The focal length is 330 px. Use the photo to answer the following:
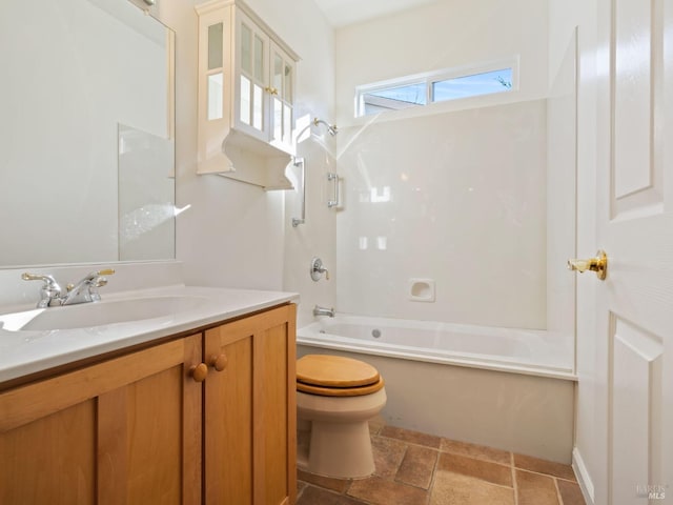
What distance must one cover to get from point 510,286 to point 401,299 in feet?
2.66

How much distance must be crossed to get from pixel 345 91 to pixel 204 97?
1783mm

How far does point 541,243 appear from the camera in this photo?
91.8 inches

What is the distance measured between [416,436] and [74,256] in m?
1.77

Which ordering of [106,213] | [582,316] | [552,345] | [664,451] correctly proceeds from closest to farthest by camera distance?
[664,451]
[106,213]
[582,316]
[552,345]

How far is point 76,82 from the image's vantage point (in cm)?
108

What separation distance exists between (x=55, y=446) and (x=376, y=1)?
3.14 m

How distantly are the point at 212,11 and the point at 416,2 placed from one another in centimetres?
189

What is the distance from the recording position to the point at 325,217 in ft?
9.05

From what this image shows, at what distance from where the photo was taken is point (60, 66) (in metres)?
1.04

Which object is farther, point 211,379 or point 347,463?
point 347,463

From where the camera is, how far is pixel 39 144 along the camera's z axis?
3.25ft

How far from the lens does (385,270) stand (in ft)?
9.18

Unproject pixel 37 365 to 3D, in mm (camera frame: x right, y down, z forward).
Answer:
(-431, 163, 480)

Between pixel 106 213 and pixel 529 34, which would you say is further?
pixel 529 34

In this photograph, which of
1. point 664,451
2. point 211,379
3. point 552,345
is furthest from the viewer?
point 552,345

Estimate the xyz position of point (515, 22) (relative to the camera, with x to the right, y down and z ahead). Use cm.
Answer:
(129, -166, 240)

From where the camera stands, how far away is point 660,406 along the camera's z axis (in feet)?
1.98

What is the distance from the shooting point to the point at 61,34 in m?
1.04

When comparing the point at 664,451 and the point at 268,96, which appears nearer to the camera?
the point at 664,451

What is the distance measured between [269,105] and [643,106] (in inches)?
56.2

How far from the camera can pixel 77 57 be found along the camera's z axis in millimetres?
1082

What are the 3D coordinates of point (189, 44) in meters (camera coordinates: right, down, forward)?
(-0.63, -0.89, 1.44)
